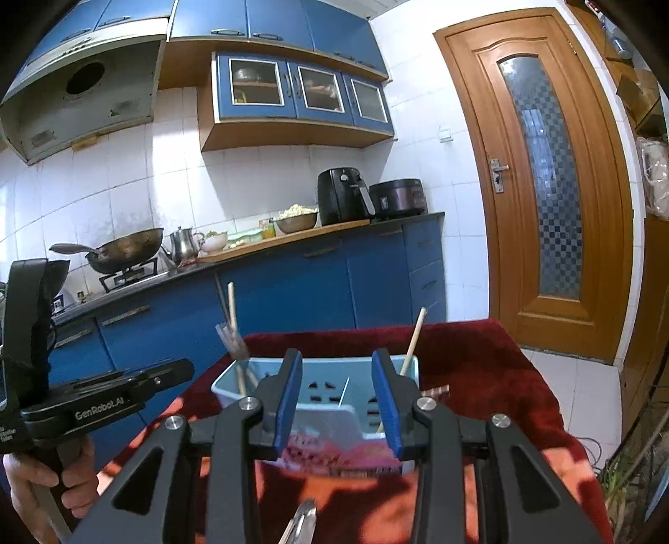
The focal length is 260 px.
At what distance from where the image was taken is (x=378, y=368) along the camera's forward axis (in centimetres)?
10.5

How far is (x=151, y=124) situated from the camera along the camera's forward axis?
79.0 cm

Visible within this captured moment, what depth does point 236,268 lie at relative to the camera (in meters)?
0.693

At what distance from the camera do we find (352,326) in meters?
1.006

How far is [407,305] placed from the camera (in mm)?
1235

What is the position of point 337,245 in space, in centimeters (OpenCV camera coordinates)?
(0.8, -16.2, 91.5)

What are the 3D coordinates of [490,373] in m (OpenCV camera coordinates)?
(0.213, 0.114, 0.293)

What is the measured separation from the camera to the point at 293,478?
210mm

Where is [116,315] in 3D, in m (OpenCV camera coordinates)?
(-0.565, 0.064, 0.478)

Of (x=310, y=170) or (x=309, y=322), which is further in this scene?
(x=310, y=170)

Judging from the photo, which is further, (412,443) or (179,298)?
(179,298)

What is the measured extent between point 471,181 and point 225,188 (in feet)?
4.192

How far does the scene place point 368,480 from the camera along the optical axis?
197 mm

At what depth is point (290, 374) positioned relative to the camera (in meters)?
0.099

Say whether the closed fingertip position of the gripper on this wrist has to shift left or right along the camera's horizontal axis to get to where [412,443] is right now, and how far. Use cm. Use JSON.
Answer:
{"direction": "right", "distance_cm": 2.2}

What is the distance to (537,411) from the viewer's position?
0.658 ft

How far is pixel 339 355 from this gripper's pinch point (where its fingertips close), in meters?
0.330

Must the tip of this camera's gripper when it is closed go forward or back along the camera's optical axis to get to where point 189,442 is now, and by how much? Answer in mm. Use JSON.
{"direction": "back", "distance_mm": 66}

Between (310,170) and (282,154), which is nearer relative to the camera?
(282,154)

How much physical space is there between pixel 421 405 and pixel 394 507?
173 mm

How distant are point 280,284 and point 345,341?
366mm

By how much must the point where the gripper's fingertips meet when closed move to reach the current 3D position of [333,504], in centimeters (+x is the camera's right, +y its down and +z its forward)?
(-0.3, 15.8, 4.4)

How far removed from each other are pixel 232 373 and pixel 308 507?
0.163 metres

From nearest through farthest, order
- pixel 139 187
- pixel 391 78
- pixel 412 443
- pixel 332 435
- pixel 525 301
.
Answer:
pixel 412 443 → pixel 332 435 → pixel 139 187 → pixel 525 301 → pixel 391 78

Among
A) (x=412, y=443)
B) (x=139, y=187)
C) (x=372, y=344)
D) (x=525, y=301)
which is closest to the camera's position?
(x=412, y=443)

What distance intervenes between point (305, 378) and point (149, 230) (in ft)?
2.408

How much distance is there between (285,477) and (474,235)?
1424 mm
